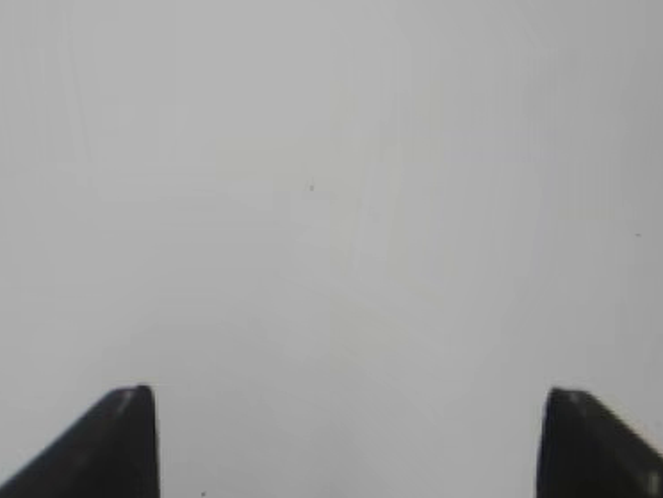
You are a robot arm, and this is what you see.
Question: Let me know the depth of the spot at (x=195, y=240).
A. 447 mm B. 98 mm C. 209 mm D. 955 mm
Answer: A. 447 mm

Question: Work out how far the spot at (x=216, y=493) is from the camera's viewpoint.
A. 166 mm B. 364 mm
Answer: B. 364 mm

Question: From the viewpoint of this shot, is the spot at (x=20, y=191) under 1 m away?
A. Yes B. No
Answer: A. Yes

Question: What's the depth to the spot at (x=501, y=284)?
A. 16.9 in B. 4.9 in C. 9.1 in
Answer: A. 16.9 in

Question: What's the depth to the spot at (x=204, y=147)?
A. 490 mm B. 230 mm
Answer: A. 490 mm

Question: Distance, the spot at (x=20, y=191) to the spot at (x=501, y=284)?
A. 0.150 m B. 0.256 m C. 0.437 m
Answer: B. 0.256 m

